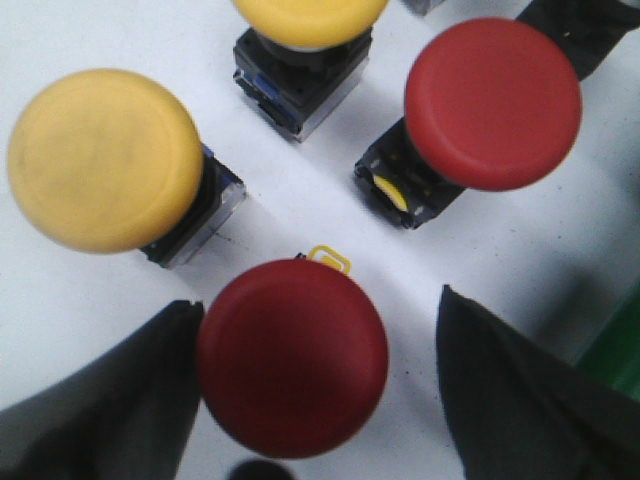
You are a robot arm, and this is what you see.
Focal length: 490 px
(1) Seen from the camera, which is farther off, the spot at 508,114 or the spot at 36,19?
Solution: the spot at 36,19
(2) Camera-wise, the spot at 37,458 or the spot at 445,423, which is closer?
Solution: the spot at 37,458
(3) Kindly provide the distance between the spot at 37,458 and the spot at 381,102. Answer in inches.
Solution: 6.2 inches
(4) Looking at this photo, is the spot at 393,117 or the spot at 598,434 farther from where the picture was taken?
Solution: the spot at 393,117
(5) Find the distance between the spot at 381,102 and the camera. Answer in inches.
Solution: 7.2 inches
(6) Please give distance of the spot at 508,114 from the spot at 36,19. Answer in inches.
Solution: 6.6 inches
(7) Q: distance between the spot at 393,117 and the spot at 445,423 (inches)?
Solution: 4.3 inches
